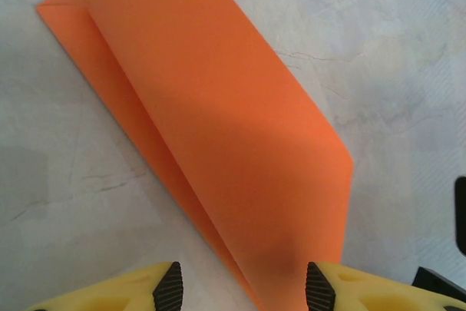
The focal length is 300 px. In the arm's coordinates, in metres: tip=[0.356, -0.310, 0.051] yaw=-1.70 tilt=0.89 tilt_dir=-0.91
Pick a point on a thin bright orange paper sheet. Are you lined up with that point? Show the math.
Thin bright orange paper sheet: at (223, 122)
Spot straight below the gripper: (190, 263)
Gap right in the picture: about 0.008 m
Gap up in the picture: about 0.054 m
Picture right, in the arm's axes = (cos(yaw), sin(yaw)) = (cos(-1.70), sin(-1.70)) = (-0.129, -0.992)
Picture up, in the arm's axes = (-sin(yaw), cos(yaw)) = (0.992, -0.129)
Move = gap right * picture right + gap up * picture up = 0.008 * (-0.129, -0.992) + 0.054 * (0.992, -0.129) = (0.053, -0.015) m
New position = tip + move = (0.356, -0.310) + (0.053, -0.015) = (0.409, -0.325) m
Length of the move = sqrt(0.053^2 + (-0.015)^2) = 0.055 m
Lined up (within 0.02 m)? 0.055 >= 0.02, so no
